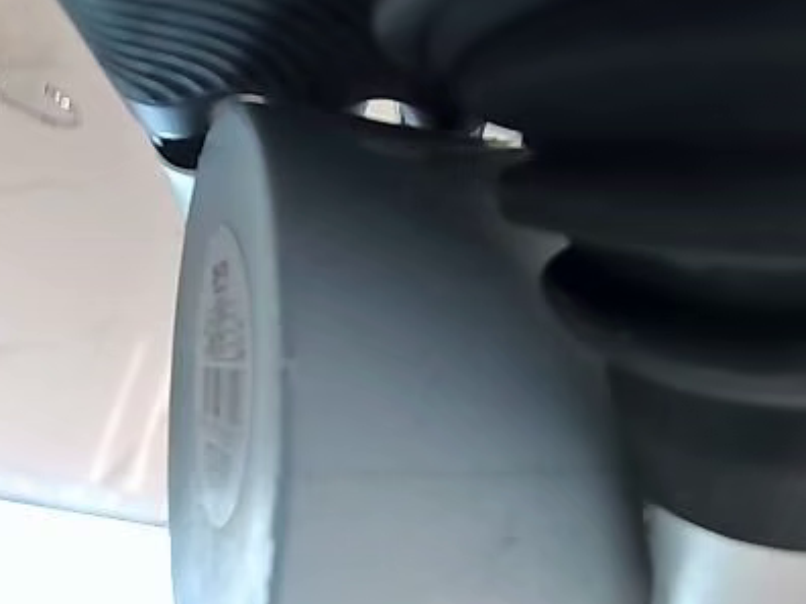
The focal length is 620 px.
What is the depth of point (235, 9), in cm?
7.2
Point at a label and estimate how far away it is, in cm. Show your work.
Location: (222, 299)
Endpoints: (225, 226), (225, 523)
Span in the image = 523 - 226 = 297 px
True span ≈ 3.8 cm
Depth = focal length · true span / span in the image = 620 · 3.8 / 297 = 7.9 cm
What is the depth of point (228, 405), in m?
0.077
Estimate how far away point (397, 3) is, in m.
0.061
